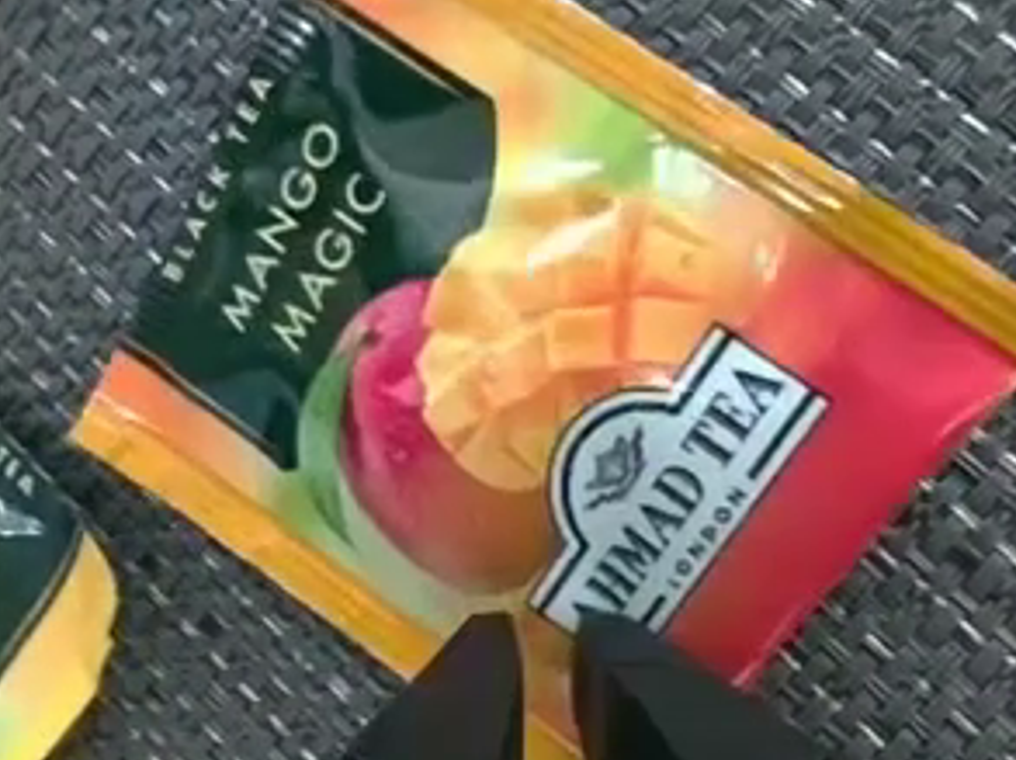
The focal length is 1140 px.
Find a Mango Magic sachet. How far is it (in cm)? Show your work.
Position in the image: (553, 366)
Opposite edges: (206, 172), (839, 573)
Size in the image = √((839 − 206)² + (573 − 172)²) = 749 px
Real size ≈ 7.5 cm
Depth = focal length × real size ÷ size in the image = 1140 × 7.5 ÷ 749 = 11.4 cm
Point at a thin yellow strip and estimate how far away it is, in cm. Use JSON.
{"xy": [768, 161], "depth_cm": 10.1}
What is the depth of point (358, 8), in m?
0.113
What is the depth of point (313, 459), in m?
0.115
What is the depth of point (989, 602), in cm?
10.3
